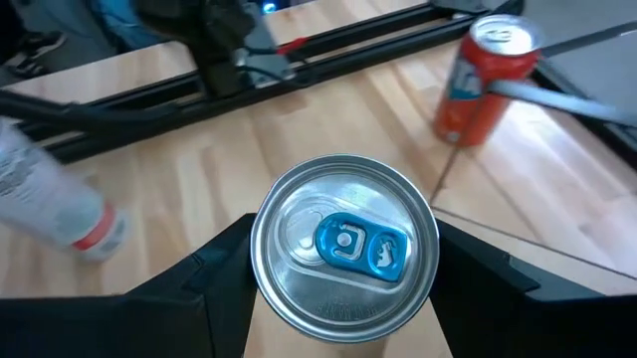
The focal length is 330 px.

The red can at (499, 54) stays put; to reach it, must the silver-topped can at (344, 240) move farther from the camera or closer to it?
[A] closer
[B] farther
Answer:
B
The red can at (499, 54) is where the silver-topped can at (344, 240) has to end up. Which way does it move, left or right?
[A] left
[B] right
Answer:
B
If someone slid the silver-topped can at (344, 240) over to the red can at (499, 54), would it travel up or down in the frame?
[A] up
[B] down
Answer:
A
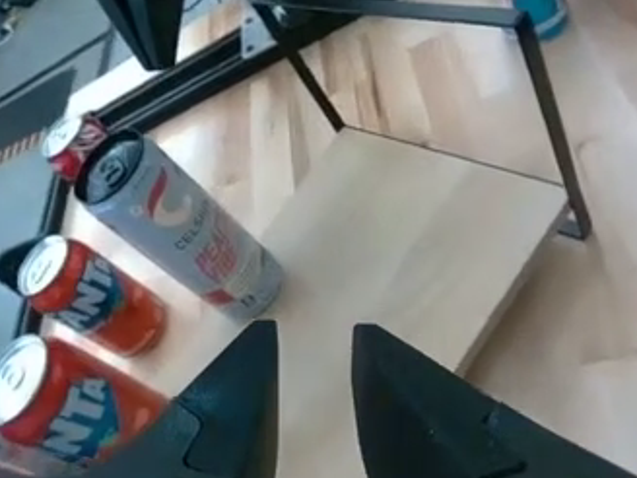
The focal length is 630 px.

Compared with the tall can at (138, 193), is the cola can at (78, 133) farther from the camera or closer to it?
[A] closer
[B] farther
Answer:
B
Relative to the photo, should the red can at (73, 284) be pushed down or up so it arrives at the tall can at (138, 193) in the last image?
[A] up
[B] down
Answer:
A
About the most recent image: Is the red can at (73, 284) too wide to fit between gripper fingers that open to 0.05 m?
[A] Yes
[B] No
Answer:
A
